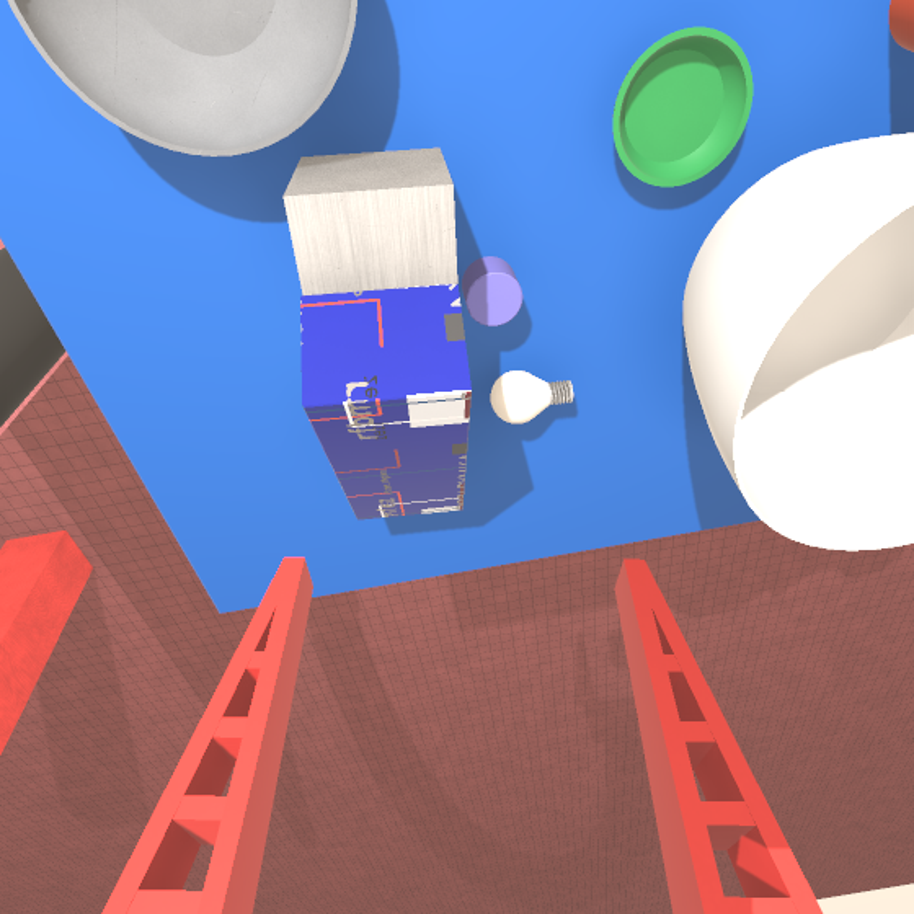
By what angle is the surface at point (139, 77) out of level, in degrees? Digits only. 35
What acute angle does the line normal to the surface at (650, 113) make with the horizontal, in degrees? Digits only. 90
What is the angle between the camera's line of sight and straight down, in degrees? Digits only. 37
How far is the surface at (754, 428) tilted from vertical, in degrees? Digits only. 15
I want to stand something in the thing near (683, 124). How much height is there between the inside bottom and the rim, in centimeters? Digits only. 0.9
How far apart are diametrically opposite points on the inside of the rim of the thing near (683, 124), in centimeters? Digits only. 5.1
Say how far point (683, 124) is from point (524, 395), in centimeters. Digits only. 13.2
